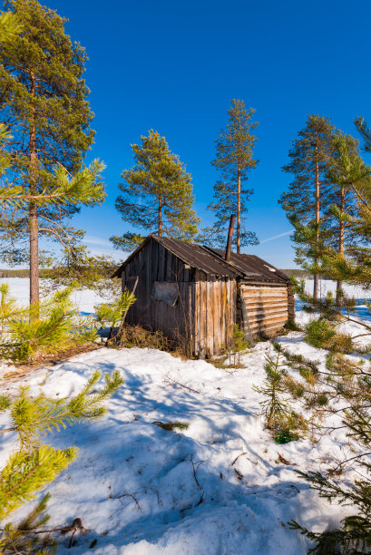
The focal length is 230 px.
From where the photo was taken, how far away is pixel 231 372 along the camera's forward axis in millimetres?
6434

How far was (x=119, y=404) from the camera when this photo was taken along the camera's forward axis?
4266mm

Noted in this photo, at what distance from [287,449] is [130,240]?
15.2 m

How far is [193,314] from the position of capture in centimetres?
798

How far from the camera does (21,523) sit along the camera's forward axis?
2.01 metres

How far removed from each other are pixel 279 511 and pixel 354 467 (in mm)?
1709

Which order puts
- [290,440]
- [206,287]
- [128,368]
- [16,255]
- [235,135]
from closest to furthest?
[290,440], [128,368], [206,287], [16,255], [235,135]

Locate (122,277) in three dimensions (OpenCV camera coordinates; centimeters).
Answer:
(-283, -2, 1061)

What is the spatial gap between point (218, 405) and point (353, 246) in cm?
347

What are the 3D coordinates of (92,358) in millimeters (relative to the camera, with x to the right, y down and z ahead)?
(-2645, 2298, 6645)

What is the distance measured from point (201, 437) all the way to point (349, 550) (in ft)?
6.42

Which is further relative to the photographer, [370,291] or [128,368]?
[128,368]

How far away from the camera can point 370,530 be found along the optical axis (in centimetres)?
167

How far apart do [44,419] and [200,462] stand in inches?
81.3

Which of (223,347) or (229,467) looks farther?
(223,347)

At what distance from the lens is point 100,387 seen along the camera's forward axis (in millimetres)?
4777

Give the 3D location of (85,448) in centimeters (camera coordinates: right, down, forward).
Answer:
(-126, 215, 296)

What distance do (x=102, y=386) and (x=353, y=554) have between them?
4.27 meters

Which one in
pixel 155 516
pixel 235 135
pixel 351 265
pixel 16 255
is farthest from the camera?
pixel 235 135

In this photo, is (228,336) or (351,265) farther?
(228,336)

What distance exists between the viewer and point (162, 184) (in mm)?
15688

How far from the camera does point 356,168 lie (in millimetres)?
2439

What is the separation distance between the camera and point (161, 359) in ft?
21.7
